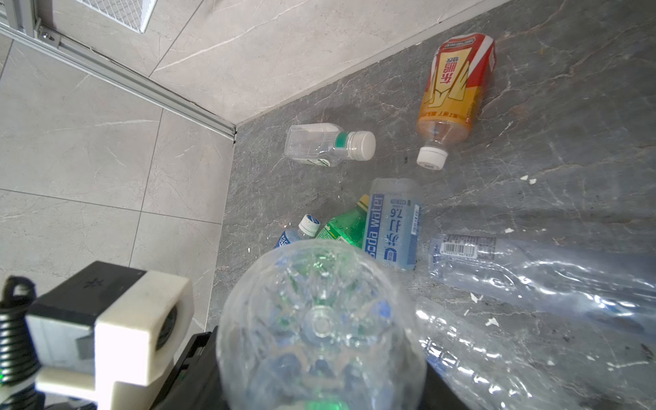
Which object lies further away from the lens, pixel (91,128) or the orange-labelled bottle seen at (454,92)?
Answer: pixel (91,128)
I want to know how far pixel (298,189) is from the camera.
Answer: 46.3 cm
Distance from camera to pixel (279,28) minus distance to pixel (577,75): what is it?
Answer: 16.3 cm
